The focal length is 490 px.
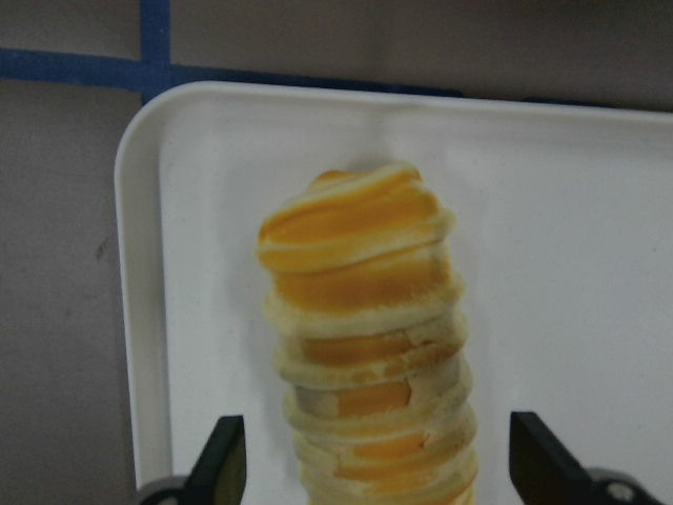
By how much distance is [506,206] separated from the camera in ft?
0.572

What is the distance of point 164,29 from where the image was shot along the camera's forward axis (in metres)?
0.164

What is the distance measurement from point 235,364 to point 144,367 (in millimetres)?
35

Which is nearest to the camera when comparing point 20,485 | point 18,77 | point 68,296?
point 18,77

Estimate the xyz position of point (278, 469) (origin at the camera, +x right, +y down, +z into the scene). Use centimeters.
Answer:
(-2.6, 9.4, 21.2)

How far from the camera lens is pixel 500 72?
0.538 ft

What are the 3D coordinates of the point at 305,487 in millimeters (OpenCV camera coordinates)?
(-12, 85, 177)

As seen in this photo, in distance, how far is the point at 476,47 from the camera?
16.2cm

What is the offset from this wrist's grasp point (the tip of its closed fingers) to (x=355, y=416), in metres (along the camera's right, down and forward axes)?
(-0.006, -0.006, -0.007)

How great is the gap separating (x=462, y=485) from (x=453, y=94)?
133 mm

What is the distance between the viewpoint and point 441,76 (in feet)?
0.542

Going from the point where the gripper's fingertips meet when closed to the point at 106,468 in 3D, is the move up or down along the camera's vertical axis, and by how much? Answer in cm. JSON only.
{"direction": "down", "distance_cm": 3.9}

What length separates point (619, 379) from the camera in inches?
7.55

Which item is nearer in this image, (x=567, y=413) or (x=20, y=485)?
(x=567, y=413)

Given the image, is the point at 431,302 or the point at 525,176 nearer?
the point at 431,302

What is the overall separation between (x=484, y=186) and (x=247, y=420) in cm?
13.3

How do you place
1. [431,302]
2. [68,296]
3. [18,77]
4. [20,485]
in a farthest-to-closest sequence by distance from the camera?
1. [20,485]
2. [68,296]
3. [18,77]
4. [431,302]

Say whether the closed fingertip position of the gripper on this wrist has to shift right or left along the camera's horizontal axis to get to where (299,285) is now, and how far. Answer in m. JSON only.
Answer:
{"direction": "left", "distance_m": 0.024}

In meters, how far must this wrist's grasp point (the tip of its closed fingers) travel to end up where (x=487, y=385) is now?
0.059

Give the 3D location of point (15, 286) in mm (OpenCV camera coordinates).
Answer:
(-129, 14, 194)

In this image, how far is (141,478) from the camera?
20.5 cm

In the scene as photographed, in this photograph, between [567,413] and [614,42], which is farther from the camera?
[567,413]

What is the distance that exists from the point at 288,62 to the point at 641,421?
195mm

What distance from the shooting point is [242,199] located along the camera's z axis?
0.177 metres

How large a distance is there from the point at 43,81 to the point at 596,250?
0.206 metres

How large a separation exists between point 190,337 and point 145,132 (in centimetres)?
8.0

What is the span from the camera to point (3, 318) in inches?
7.81
